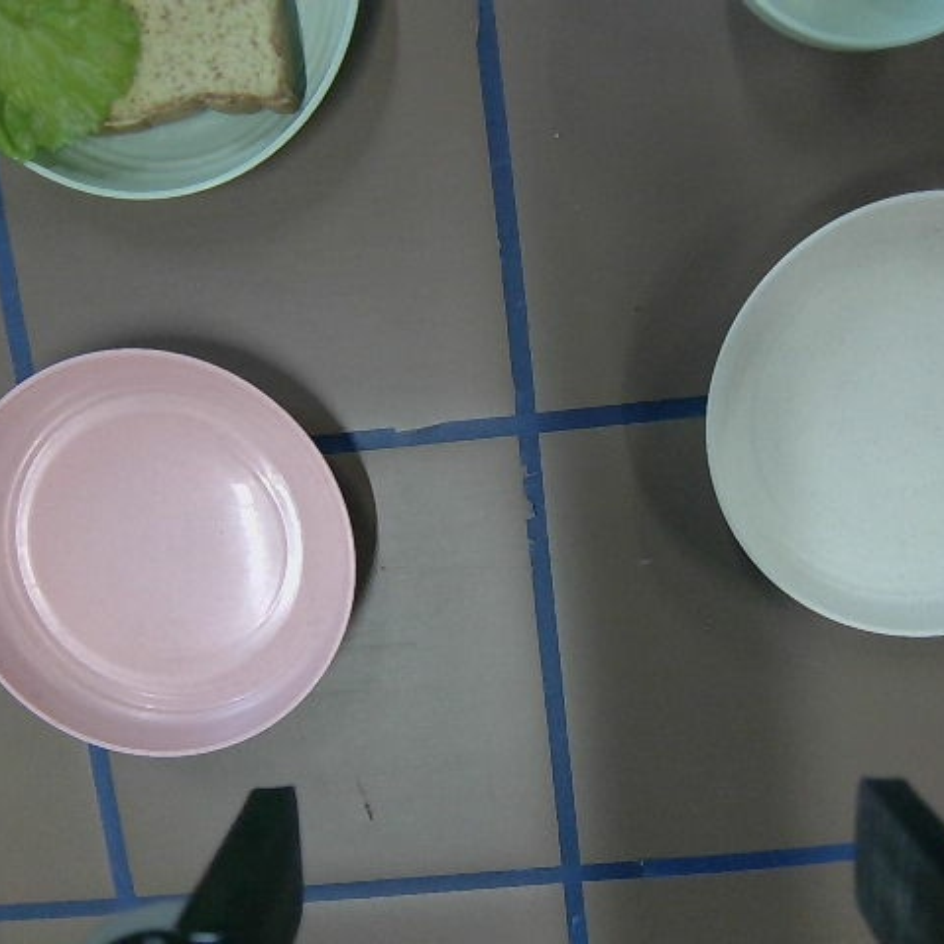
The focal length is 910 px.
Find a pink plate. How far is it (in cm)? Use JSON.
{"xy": [152, 559], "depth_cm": 46.3}
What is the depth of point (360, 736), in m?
0.479
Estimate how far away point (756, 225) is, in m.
0.425
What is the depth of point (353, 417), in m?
0.450
